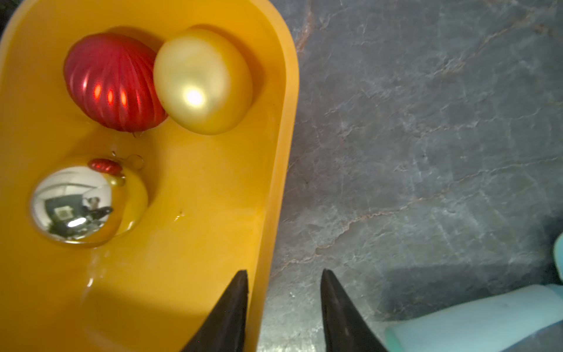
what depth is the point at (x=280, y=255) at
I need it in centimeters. 14.6
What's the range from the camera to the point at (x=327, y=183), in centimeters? 14.5
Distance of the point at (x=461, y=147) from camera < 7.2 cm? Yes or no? no
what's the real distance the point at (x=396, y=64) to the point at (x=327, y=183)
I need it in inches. 3.7
